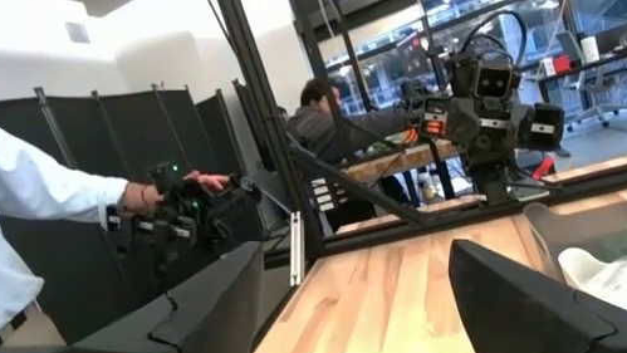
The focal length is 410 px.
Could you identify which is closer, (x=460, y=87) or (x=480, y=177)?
(x=460, y=87)

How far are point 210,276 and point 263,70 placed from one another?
2.525 feet

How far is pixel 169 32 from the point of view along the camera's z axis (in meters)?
3.061

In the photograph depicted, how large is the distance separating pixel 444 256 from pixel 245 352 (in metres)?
0.591

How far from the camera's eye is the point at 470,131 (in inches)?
21.28

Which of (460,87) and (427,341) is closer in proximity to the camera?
(427,341)

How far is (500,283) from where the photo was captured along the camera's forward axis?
0.085 metres

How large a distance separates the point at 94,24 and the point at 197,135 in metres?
1.220

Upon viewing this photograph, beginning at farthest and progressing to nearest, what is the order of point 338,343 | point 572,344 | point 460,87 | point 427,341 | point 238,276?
point 460,87 → point 338,343 → point 427,341 → point 238,276 → point 572,344

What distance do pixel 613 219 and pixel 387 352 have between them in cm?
31.2

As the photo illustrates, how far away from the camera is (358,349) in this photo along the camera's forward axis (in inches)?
18.26

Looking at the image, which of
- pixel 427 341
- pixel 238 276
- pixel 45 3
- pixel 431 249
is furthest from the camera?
pixel 45 3

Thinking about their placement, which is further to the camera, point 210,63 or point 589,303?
point 210,63

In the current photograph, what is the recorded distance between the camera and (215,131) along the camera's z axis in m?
2.902

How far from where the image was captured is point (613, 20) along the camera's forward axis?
3451 mm

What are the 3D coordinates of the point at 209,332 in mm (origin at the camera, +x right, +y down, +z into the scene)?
(-18, 27, 70)

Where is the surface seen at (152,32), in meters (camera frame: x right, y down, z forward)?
(-1.172, -1.053, 3.072)

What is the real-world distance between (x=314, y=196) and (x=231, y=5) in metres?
0.396

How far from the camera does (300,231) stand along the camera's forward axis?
797 mm

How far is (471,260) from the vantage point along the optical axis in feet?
0.334

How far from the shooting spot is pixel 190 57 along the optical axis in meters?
3.067

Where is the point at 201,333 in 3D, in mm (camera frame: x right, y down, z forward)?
(-18, 26, 67)

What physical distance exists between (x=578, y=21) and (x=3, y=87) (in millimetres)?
4312
